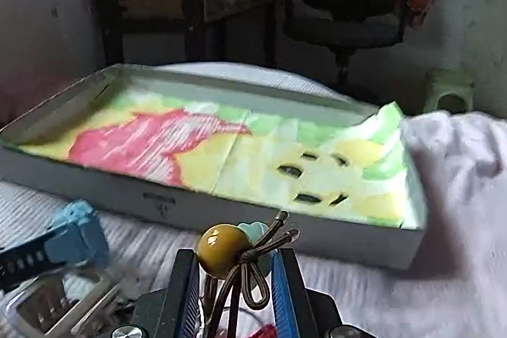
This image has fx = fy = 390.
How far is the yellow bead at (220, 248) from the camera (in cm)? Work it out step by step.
Actual size ≈ 1.4 cm
Edges: (203, 234), (236, 261)
Size in the image = sqrt((236 - 203)^2 + (261 - 234)^2) = 43 px
Distance from the camera = focal length * actual size / size in the image = 390 * 1.4 / 43 = 12.7 cm
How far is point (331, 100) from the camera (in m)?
0.461
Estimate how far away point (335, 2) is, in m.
1.751
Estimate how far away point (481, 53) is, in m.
1.814
